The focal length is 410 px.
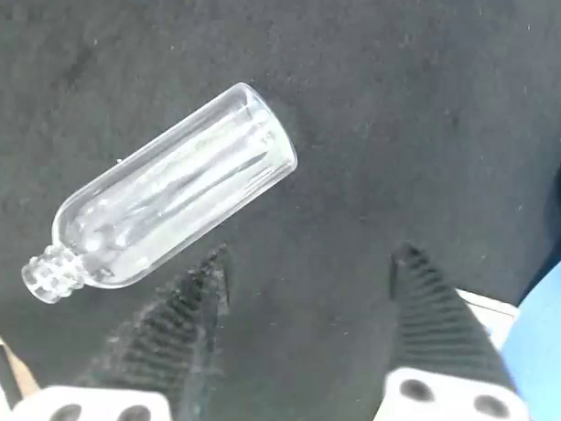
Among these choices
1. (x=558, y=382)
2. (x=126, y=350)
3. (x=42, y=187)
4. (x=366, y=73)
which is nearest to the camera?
(x=126, y=350)

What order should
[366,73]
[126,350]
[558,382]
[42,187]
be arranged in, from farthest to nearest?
[558,382] → [366,73] → [42,187] → [126,350]

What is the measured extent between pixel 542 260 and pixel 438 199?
104 mm

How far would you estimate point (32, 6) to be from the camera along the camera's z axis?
0.511 ft

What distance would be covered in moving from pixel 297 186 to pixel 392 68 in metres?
0.077

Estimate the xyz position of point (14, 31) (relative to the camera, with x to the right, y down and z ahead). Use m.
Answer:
(-0.101, -0.068, 0.156)

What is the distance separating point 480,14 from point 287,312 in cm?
19.0

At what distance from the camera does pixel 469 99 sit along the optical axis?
232 millimetres

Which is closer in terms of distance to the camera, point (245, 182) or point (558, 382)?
point (245, 182)

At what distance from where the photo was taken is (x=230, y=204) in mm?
198

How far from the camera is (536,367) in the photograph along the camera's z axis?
0.289 meters

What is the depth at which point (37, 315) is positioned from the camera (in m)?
0.185

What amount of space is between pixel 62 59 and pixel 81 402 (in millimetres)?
140

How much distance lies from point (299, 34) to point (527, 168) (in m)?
0.169

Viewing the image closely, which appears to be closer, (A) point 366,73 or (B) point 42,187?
(B) point 42,187

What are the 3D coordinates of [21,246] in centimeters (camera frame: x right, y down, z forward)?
(-10.9, 1.5, 17.5)

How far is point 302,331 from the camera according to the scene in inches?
9.29

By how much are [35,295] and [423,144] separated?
0.205m

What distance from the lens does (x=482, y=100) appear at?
23.5 cm

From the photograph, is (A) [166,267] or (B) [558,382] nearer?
(A) [166,267]

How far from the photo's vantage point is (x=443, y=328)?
0.096m

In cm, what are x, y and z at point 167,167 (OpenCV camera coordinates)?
(-5.0, -1.9, 18.3)

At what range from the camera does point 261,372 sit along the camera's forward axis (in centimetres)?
23.4
